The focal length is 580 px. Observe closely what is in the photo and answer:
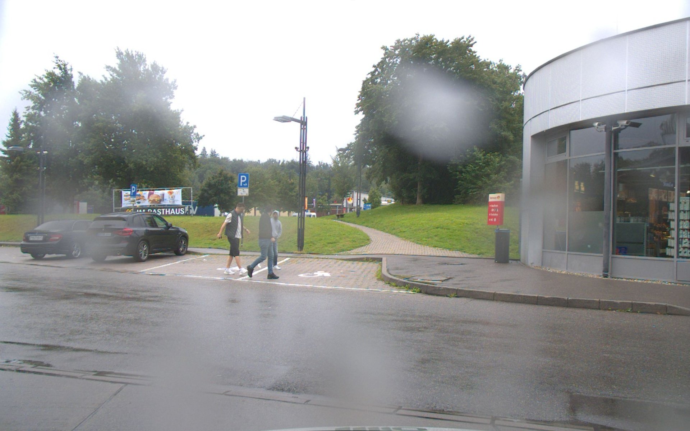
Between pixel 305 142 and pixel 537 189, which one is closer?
pixel 537 189

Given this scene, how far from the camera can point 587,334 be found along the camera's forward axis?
7.74m

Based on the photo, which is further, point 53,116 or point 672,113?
point 53,116

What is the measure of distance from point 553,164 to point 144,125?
41.2m

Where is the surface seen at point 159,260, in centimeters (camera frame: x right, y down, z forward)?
(-696, 166, 2108)

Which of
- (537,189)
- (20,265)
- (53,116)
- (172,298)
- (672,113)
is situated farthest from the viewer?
(53,116)

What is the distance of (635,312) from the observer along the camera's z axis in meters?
9.49

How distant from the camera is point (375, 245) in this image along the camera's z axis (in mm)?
23958

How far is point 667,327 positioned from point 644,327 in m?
0.35

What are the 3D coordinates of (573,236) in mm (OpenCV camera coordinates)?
(5887, 615, 15320)

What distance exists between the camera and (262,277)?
15.0 m

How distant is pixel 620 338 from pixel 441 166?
40.2 metres

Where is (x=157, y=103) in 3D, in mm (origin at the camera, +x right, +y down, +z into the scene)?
(-17320, -9263, 52021)

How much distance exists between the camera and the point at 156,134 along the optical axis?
5372 cm

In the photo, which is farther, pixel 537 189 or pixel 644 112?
pixel 537 189

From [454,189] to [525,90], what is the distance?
99.4 ft

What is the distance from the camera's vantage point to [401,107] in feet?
138

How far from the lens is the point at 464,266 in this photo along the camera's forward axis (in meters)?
15.7

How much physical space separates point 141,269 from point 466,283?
405 inches

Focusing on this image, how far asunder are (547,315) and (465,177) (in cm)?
3338

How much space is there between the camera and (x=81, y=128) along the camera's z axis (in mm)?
51482

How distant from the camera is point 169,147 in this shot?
5178 cm

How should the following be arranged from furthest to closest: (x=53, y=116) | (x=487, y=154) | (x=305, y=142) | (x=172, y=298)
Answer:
(x=53, y=116)
(x=487, y=154)
(x=305, y=142)
(x=172, y=298)
